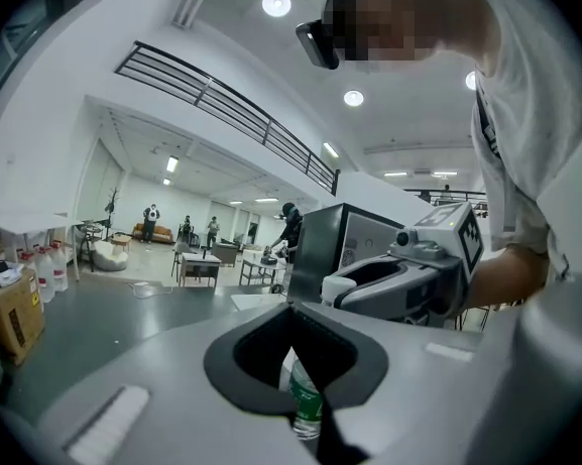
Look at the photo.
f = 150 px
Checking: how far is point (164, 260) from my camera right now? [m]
3.70 meters

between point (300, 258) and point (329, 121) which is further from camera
point (329, 121)

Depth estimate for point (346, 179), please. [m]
4.96 meters

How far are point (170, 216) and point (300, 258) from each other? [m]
7.30 meters

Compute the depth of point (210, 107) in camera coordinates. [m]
2.09 meters

